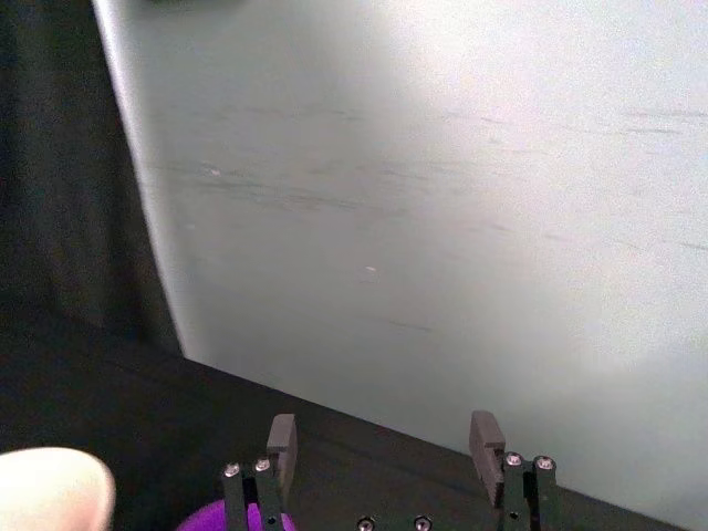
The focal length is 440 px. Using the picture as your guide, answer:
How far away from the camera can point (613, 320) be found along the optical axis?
0.572 m

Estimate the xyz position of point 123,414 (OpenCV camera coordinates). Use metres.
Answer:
(-0.237, 0.153, 0.445)

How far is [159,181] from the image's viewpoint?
0.889 metres

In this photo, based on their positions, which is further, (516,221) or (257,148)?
(257,148)

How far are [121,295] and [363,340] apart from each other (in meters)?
0.487

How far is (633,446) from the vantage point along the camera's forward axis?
61.6cm

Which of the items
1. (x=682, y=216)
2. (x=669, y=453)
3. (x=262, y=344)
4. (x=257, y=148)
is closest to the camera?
(x=682, y=216)

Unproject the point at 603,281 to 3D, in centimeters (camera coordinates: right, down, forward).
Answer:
(32.5, 2.0, 56.3)

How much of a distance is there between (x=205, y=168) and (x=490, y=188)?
0.524 m

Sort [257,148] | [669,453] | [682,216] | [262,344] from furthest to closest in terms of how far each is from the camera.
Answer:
[262,344] → [257,148] → [669,453] → [682,216]

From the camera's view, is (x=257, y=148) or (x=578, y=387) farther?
(x=257, y=148)

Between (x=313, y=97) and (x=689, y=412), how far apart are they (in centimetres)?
68.4

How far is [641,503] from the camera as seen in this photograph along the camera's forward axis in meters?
0.639

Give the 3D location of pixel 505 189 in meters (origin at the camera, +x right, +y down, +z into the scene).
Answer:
(0.204, -0.103, 0.584)

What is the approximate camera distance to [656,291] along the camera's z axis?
0.538 meters

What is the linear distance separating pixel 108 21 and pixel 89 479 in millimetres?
814

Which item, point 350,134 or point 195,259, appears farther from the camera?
point 195,259

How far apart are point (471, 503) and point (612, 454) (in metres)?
0.417

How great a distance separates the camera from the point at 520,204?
581 mm

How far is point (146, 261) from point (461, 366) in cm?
60.5

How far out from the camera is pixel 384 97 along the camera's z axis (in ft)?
2.039

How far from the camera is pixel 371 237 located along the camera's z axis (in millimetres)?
701

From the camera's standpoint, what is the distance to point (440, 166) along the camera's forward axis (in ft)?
2.015
